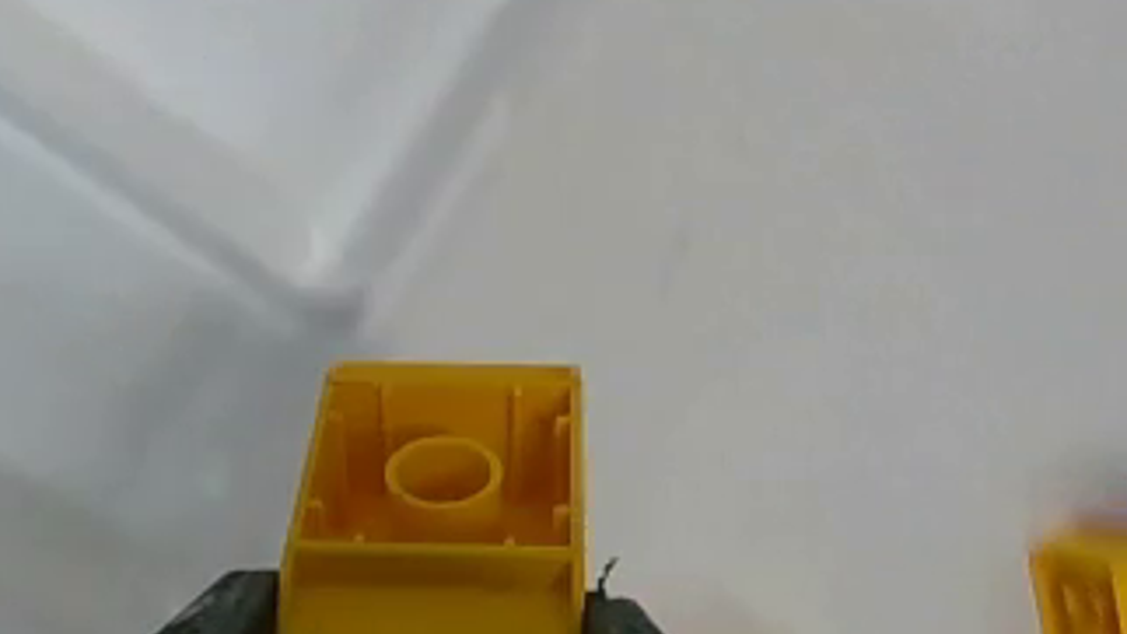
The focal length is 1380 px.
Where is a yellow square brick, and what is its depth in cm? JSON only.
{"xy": [432, 565], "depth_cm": 13.9}
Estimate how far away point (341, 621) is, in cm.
13.6
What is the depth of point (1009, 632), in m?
0.402
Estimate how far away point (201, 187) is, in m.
0.285
